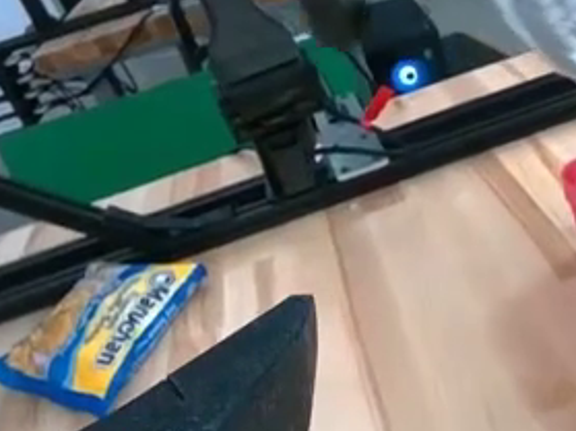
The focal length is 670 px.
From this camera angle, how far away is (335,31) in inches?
10.52

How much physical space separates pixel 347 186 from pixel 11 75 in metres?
1.435

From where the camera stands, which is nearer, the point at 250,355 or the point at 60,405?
the point at 250,355

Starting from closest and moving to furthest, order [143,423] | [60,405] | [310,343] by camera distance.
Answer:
[143,423]
[310,343]
[60,405]

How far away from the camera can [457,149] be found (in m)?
0.616

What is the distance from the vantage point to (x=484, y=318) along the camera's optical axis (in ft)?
1.421

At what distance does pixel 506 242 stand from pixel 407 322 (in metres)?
0.103

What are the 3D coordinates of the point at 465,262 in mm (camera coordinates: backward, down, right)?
(-489, 36, 133)

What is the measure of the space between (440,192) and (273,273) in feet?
0.527

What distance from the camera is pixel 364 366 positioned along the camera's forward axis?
44.1 cm

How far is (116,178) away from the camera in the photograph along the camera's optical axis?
177.9cm

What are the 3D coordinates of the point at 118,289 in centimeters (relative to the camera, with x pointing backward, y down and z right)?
(-55.9, 5.8, -12.9)

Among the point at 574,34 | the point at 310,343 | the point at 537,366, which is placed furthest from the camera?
the point at 537,366

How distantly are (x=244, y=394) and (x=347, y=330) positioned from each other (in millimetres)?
409

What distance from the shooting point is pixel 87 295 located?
0.571 meters

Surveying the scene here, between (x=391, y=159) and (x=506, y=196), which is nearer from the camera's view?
(x=506, y=196)

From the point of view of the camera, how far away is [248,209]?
0.635m

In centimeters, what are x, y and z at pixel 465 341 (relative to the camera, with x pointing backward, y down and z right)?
(-42.3, 8.2, 11.6)

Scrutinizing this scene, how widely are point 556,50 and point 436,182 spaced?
0.317m

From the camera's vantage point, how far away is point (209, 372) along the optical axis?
0.260 ft

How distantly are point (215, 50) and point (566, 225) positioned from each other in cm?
30.7

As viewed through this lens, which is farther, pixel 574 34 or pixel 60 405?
pixel 60 405

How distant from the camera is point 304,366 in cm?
9.3
